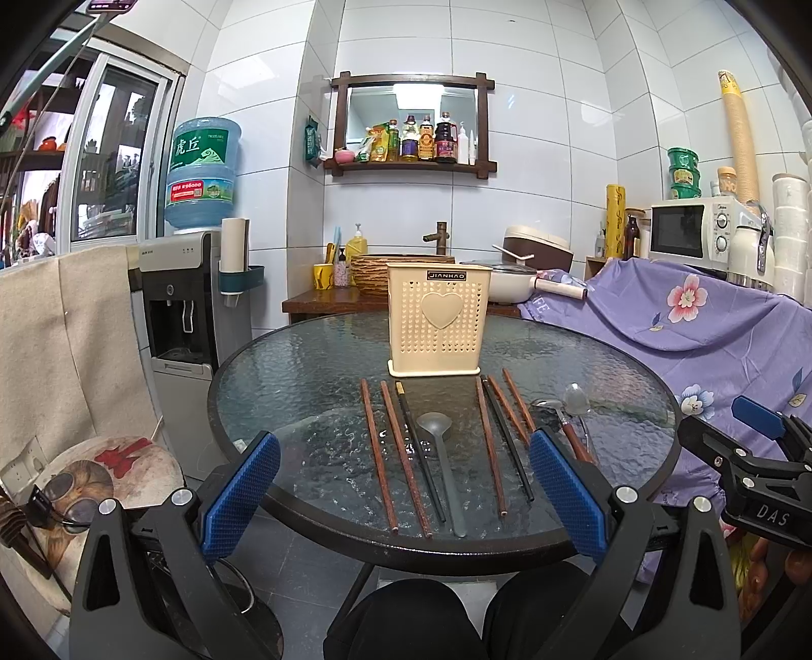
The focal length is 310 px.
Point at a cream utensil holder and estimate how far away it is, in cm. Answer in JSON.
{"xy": [438, 303], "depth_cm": 41.1}
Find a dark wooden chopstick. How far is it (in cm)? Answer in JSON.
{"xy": [480, 395], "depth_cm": 37.5}
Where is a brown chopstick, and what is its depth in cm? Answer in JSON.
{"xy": [384, 388], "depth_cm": 39.4}
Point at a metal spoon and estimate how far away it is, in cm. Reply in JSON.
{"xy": [435, 422], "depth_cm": 31.8}
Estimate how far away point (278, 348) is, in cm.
54.6
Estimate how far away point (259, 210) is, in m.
0.966
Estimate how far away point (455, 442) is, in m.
0.292
